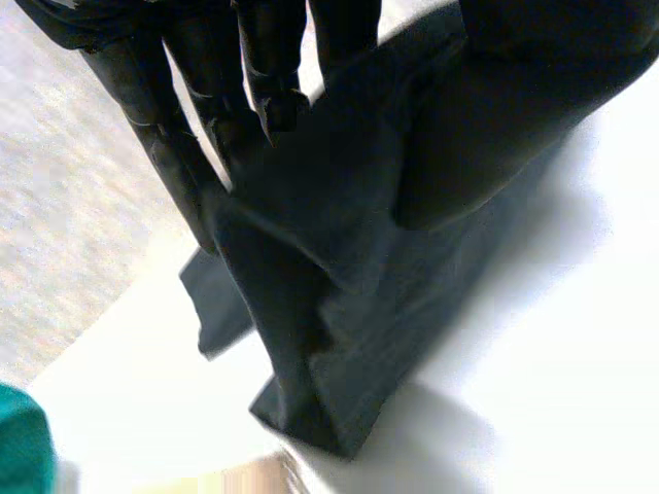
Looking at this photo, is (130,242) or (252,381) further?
(130,242)

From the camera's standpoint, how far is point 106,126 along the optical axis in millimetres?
647

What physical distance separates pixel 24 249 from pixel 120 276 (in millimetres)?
142

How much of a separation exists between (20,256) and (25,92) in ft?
0.796

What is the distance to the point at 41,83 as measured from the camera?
1.941ft

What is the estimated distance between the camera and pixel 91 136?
0.637 meters

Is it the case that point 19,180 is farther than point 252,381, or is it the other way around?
point 19,180

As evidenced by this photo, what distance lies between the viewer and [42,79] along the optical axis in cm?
59.2

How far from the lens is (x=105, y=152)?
2.138 feet

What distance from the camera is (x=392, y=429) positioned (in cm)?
25.0

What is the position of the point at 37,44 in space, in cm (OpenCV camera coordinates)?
(-42.6, -30.0, 58.3)

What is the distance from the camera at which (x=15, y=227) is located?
59.8 cm

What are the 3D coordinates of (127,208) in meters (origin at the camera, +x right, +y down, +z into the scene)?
(-0.345, -0.071, 0.682)

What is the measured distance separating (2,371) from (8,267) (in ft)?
0.538

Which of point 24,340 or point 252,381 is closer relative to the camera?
point 252,381

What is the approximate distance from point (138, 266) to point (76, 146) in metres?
0.214

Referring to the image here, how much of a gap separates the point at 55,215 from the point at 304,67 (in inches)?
21.06

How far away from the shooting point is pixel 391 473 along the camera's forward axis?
233 millimetres

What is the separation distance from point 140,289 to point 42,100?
1.046ft

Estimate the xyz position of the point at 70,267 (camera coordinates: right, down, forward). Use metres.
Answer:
(-0.419, 0.027, 0.646)

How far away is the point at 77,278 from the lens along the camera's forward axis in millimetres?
654
